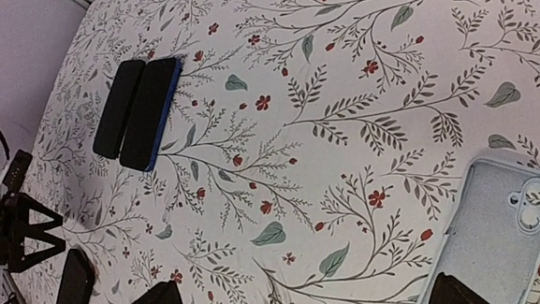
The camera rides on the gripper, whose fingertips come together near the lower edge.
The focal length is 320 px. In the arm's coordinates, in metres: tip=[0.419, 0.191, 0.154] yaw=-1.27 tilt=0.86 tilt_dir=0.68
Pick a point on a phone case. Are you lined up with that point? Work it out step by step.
Phone case: pixel (496, 237)
Where the gripper would land if lowered vertically: (383, 266)
Error right in the image ≈ 0.086 m
Error up in the image ≈ 0.013 m
Image right, in the arm's axes = (cos(yaw), sin(yaw)) = (cos(-1.27), sin(-1.27)) = (0.296, -0.955)
Image up, in the arm's axes = (-sin(yaw), cos(yaw)) = (0.955, 0.296)
Move = error right · image right + error up · image up = 0.086 · (0.296, -0.955) + 0.013 · (0.955, 0.296) = (0.038, -0.078) m
Goal = tip + move = (0.419, 0.191) + (0.038, -0.078) = (0.457, 0.113) m
Distance to move = √(0.038² + (-0.078)²) = 0.087 m
Lined up (within 0.02 m)? 0.087 ≥ 0.02, so no
